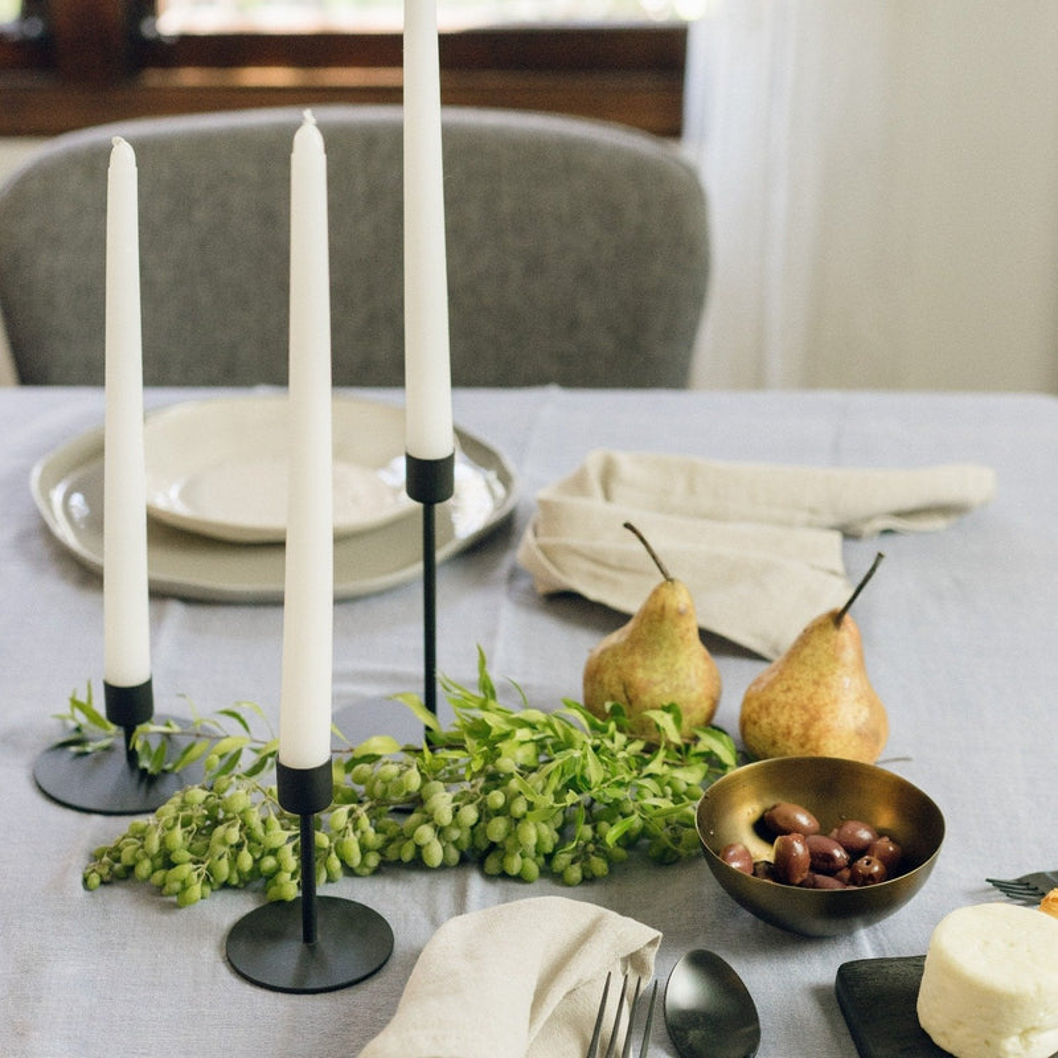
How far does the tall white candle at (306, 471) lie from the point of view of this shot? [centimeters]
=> roughly 83.3 cm
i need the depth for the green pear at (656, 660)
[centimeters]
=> roughly 106.5 cm
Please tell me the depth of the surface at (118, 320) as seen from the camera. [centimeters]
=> roughly 92.9 cm
